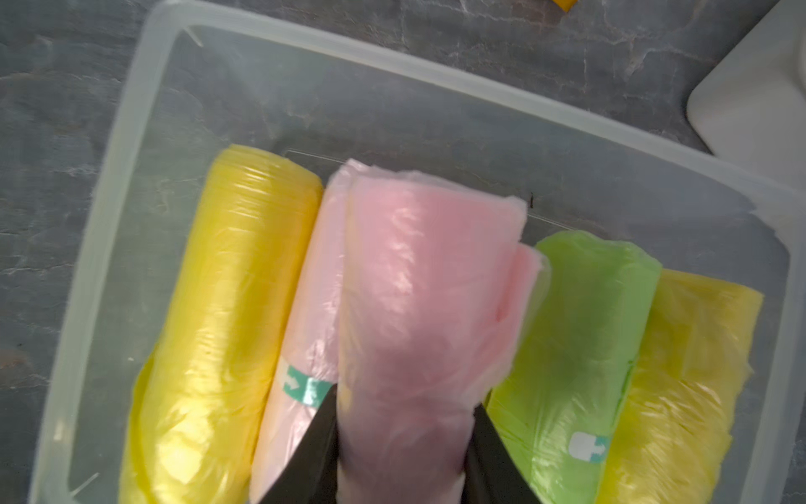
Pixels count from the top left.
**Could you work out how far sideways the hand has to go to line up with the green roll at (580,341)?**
Right by 2.9 inches.

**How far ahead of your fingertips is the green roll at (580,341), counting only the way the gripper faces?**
0.9 inches.

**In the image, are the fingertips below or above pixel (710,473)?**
Above.

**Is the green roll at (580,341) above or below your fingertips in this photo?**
Above.

